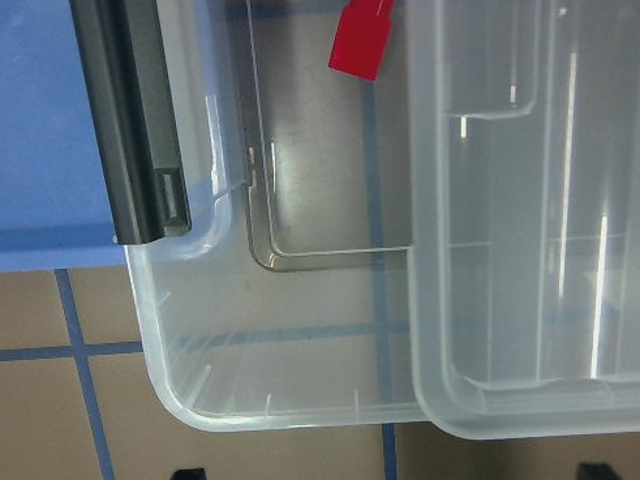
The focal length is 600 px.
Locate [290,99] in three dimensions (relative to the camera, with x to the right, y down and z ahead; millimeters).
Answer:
(-20, -96, 420)

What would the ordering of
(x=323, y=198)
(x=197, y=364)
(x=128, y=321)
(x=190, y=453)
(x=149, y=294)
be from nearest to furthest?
(x=149, y=294) < (x=197, y=364) < (x=323, y=198) < (x=128, y=321) < (x=190, y=453)

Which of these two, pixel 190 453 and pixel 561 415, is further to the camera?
pixel 190 453

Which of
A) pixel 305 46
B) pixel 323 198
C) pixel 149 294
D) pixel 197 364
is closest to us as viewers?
pixel 149 294

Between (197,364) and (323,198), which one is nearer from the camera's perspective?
(197,364)

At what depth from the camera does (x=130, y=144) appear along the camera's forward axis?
25.5 centimetres

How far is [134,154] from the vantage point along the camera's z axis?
25.7cm

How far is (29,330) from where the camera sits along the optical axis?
0.476 m

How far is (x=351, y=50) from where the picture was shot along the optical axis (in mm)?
373

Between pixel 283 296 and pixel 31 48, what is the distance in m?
0.241

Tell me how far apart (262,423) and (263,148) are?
20.8 cm

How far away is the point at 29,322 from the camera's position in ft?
1.557

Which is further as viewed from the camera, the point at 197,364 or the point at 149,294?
the point at 197,364

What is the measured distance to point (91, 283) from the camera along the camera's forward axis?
0.462 m

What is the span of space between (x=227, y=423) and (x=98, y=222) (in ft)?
0.721

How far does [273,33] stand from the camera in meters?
0.408

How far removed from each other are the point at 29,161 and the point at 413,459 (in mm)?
377

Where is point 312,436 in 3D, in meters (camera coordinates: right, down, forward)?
(-0.007, 0.162, 0.495)

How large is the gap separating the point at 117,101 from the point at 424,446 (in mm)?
374

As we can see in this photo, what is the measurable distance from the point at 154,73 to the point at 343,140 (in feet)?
0.635

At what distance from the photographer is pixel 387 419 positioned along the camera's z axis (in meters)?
0.285

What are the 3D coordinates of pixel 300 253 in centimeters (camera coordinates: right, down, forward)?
(-1.4, 1.0, 44.8)

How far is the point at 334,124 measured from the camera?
0.423 m
